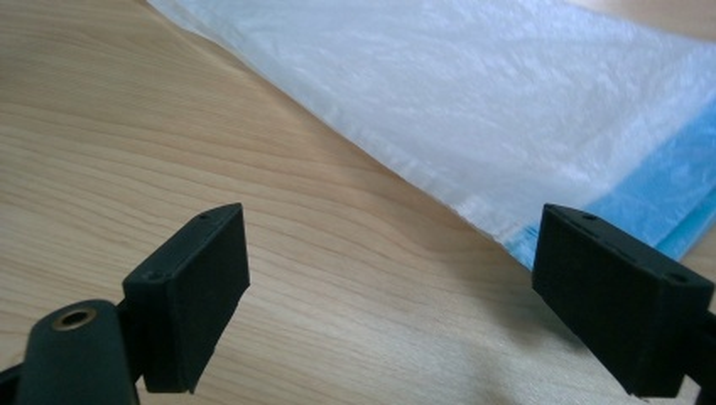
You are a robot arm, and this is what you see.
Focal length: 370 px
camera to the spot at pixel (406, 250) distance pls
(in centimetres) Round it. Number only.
16
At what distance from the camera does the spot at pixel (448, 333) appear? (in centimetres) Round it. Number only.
13
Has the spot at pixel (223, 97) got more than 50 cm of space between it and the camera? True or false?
False.
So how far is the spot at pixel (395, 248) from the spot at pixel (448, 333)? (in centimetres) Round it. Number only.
4
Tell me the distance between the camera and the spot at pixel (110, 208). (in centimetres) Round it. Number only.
19
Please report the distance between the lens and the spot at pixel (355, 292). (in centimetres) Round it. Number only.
15
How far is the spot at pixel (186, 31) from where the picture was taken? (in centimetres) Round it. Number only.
32
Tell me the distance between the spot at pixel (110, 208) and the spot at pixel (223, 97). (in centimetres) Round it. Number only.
10
